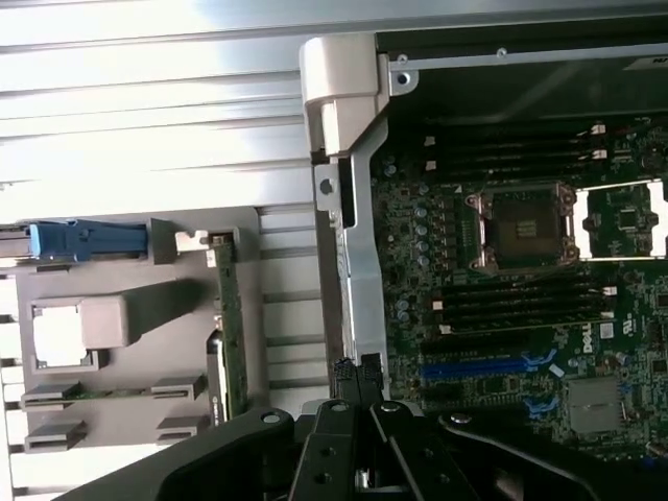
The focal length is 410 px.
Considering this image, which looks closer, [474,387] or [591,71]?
[591,71]

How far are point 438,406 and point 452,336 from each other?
63 millimetres

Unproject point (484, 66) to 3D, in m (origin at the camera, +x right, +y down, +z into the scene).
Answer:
(0.076, -0.095, 0.205)

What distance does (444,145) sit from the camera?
34.9 centimetres

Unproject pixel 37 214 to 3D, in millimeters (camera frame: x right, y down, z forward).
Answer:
(-269, -37, 369)

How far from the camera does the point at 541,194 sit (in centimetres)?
35.5

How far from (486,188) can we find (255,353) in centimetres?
25.0

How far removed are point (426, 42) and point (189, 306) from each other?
0.28 m

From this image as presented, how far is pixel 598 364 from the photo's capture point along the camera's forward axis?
36.0 cm

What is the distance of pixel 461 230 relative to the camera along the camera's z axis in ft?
1.16

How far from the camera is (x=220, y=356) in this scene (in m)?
0.29

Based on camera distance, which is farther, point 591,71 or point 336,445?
point 591,71

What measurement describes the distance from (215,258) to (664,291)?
38.4 cm

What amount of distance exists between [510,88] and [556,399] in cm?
26.0

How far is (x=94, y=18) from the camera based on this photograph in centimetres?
36.4

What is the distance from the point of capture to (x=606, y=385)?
35.5cm

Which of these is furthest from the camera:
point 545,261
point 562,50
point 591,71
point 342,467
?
point 545,261

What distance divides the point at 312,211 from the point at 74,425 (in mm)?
282

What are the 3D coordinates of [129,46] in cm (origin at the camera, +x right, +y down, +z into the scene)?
(-18.2, -18.8, 36.5)

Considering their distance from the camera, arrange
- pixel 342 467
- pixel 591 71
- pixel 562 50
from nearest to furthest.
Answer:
pixel 342 467
pixel 562 50
pixel 591 71

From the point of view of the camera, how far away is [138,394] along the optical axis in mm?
349

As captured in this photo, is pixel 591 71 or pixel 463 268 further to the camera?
pixel 463 268

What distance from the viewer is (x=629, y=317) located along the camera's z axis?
360 mm
